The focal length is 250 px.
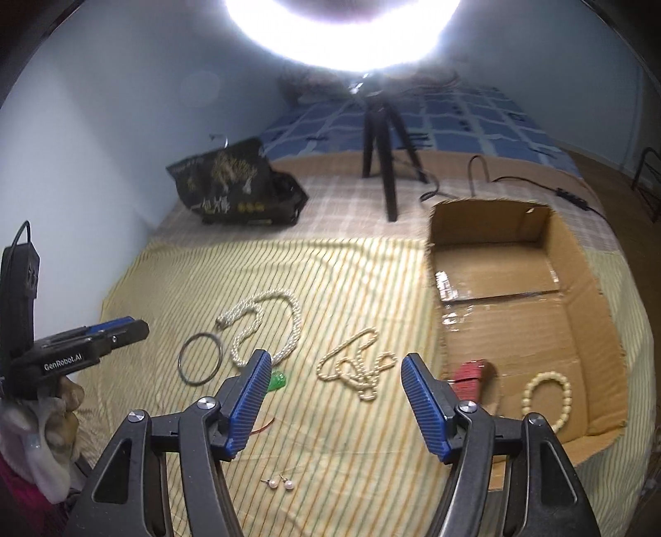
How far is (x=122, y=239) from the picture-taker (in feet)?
1.385

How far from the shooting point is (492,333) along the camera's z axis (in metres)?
0.207

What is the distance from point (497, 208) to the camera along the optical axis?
228 millimetres

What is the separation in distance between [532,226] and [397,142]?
0.388 meters

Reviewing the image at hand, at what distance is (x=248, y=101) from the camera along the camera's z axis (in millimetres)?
705

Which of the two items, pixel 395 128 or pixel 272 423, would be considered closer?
pixel 272 423

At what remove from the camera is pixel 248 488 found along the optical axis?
0.578 feet

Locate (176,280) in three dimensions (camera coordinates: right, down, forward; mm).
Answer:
(-259, -10, 365)

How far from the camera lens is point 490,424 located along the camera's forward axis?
2.38 inches

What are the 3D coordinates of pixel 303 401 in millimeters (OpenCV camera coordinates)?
(-28, 107, 220)

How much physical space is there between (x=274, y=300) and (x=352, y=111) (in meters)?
0.744

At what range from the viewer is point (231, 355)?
26.6cm

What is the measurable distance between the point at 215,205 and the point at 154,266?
180 millimetres

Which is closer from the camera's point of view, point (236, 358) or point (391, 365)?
point (391, 365)

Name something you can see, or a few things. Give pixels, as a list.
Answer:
- thin cream pearl necklace (357, 369)
- thick twisted pearl rope (257, 316)
- cardboard box (578, 269)
- dark bangle (201, 358)
- cream bead bracelet (547, 396)
- red cord (263, 428)

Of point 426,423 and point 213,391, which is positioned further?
point 213,391

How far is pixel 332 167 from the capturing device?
45.4 cm

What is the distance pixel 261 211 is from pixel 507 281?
13.33 inches
